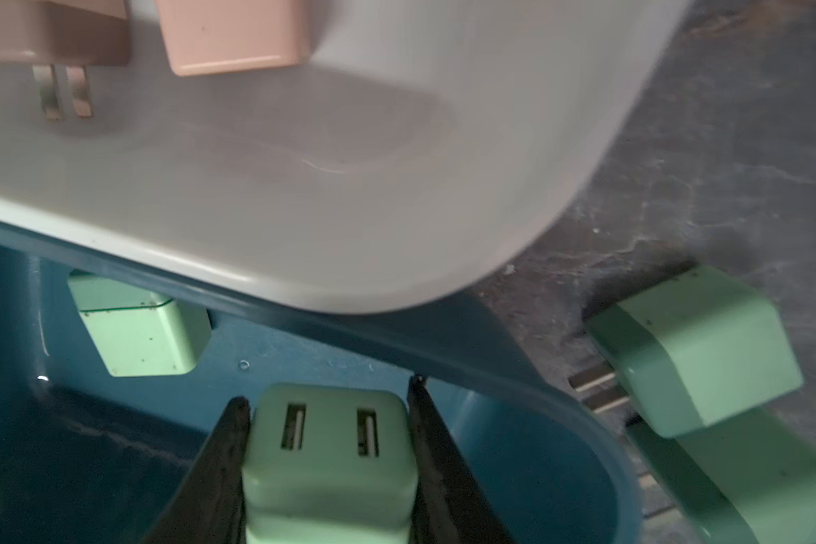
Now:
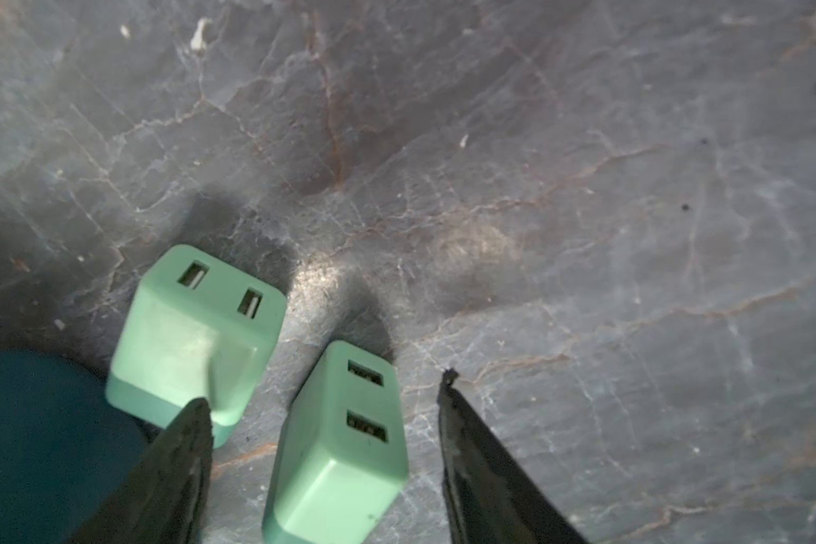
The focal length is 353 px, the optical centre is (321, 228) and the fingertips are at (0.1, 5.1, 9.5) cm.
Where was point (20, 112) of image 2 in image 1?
[685, 102]
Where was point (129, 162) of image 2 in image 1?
[726, 186]
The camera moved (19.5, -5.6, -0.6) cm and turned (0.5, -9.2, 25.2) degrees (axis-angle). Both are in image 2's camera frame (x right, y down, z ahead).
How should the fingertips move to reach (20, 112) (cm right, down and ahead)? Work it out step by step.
Same point in image 1: (685, 102)
Lens distortion: small
Corrected for the turn = (685, 102) rotated by (-0.5, 9.2, -25.2) degrees = (708, -101)
Disparity in x = 708 - 20 = 688 px
Pixels from centre = 708 - 321 = 387 px
Depth = (focal length * move right - pixels from centre * move ahead) / disparity = (353 * 19.5 - 387 * (-0.6)) / 688 = (6883.5 - (-232.2)) / 688 = 7115.7 / 688 = 10.3 cm
Right of the camera ~ -8.8 cm
Down from the camera ~ -3.2 cm
Offset = (right, down, depth) - fingertips = (-8.8, -3.2, 10.3) - (0.1, 5.1, 9.5) = (-8.9, -8.3, 0.8) cm
Between the fingers? no
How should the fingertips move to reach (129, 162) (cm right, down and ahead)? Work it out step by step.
Same point in image 1: (726, 186)
Lens distortion: small
Corrected for the turn = (726, 186) rotated by (-0.5, 9.2, -25.2) degrees = (809, -40)
Disparity in x = 809 - 129 = 680 px
Pixels from centre = 809 - 321 = 488 px
Depth = (focal length * move right - pixels from centre * move ahead) / disparity = (353 * 19.5 - 488 * (-0.6)) / 680 = (6883.5 - (-292.8)) / 680 = 7176.3 / 680 = 10.6 cm
Right of the camera ~ -5.8 cm
Down from the camera ~ -1.8 cm
Offset = (right, down, depth) - fingertips = (-5.8, -1.8, 10.6) - (0.1, 5.1, 9.5) = (-5.9, -6.9, 1.1) cm
Between the fingers? no
